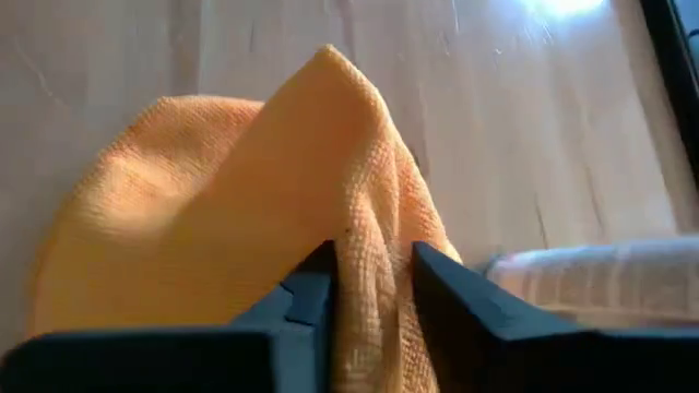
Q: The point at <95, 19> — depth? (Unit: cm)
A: Close to 15.9 centimeters.
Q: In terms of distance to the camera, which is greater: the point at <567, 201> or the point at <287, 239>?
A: That's the point at <567, 201>.
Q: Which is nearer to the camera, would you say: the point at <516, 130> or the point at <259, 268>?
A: the point at <259, 268>
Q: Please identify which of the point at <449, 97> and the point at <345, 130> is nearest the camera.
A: The point at <345, 130> is nearer the lens.
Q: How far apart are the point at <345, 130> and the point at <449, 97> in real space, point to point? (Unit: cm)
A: About 15.7 centimeters apart.
